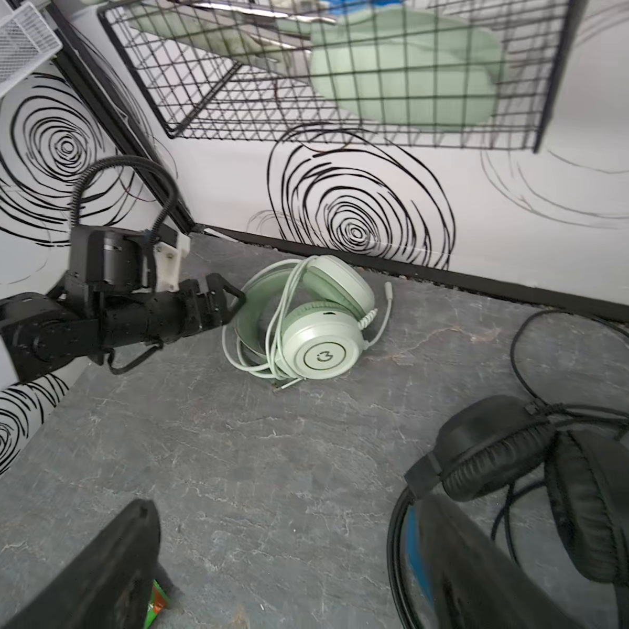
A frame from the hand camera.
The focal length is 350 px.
1. Looking at this image, would you say the black headphones at (500,437) sits within 37 cm of the gripper's fingertips in a direct line?
Yes
2. Hey, can you tell me whether the gripper is to the left of the big earcup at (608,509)?
Yes
3. If you start at the mint-green headphones at (311,346) and move toward the big earcup in the picture, do you go down or up?
Down
4. Reply with right or left: which side of the mint-green headphones at (311,346) is the big earcup on in the image?
Right
5. Would the fingertips end up beyond the mint-green headphones at (311,346) if the gripper moved forward exactly 20 cm?
No
